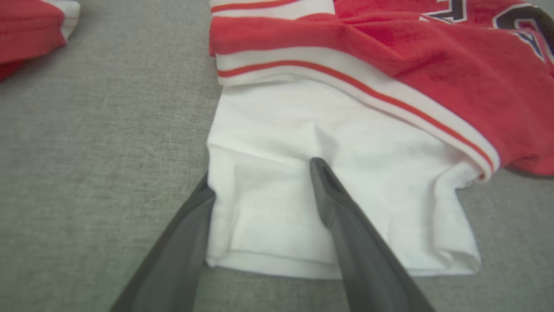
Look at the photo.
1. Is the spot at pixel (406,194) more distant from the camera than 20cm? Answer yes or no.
No
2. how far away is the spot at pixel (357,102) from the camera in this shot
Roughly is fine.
12cm
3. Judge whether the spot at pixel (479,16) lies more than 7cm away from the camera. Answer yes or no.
Yes
